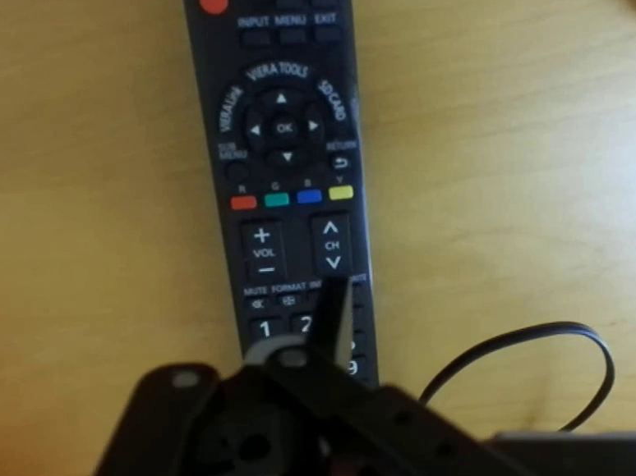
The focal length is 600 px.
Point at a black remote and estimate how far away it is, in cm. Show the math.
Position in the image: (289, 176)
Opposite edges: (212, 173), (363, 162)
Size in pixels = √((363 - 212)² + (173 - 162)²) = 151 px
True size ≈ 4.8 cm
Depth = focal length × true size / size in pixels = 600 × 4.8 / 151 = 19.1 cm
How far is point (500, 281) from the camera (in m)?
0.253
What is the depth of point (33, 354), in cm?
22.9
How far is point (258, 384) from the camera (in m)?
0.113
